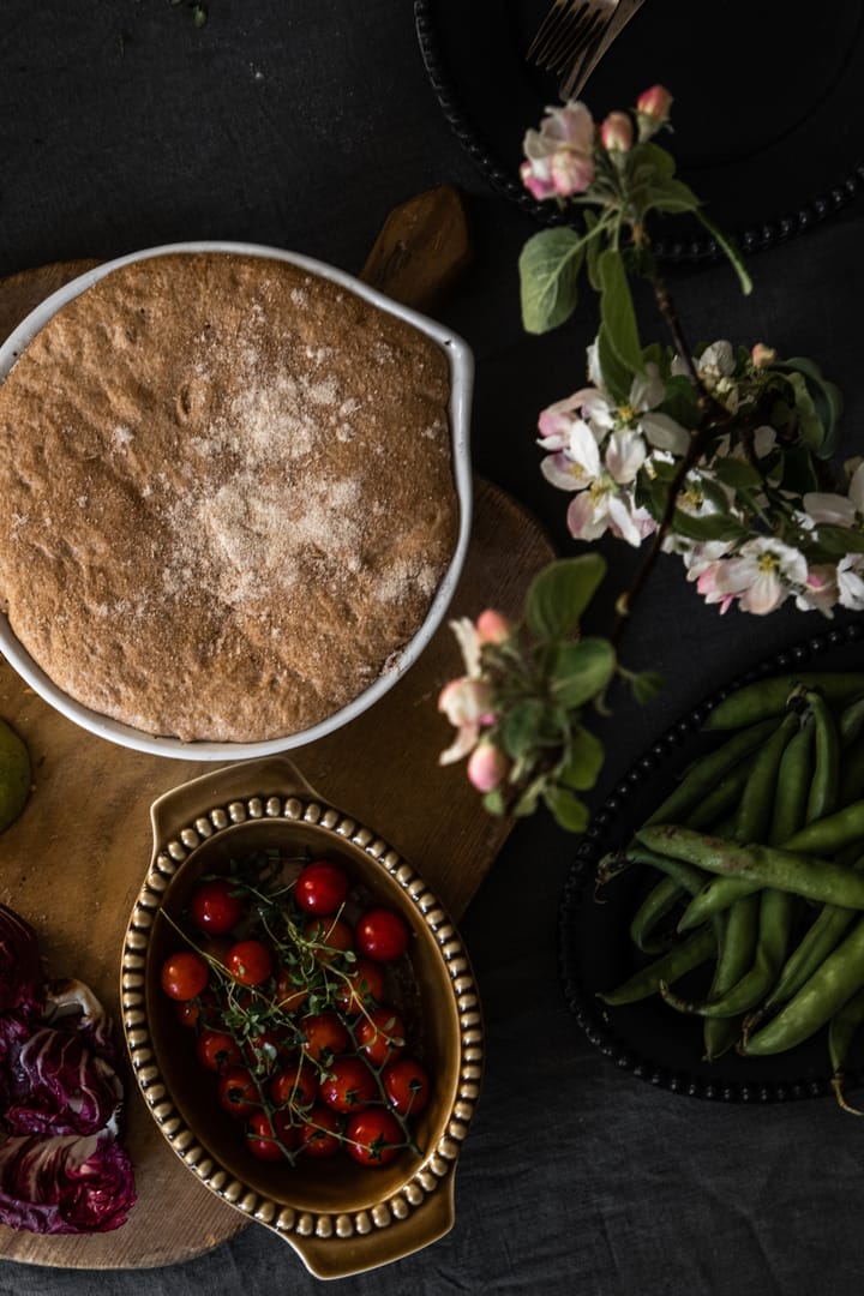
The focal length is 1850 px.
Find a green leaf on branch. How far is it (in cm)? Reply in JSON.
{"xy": [619, 311], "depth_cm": 66.0}
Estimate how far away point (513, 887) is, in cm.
95.1
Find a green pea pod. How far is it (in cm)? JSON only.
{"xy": [730, 971], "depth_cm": 90.5}
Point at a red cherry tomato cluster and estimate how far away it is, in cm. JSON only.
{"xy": [300, 1013], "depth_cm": 90.9}
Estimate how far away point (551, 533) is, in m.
0.94
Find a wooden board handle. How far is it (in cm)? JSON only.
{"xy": [421, 249], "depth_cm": 89.9}
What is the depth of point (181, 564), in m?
0.85
